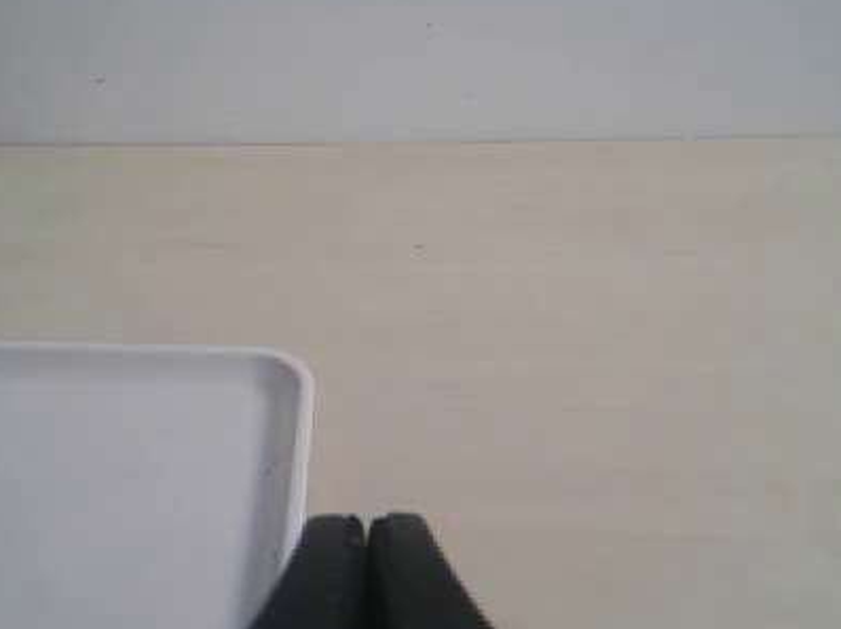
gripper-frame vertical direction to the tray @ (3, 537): down
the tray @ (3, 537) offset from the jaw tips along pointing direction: 0.23 m
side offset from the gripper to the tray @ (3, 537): 0.13 m left
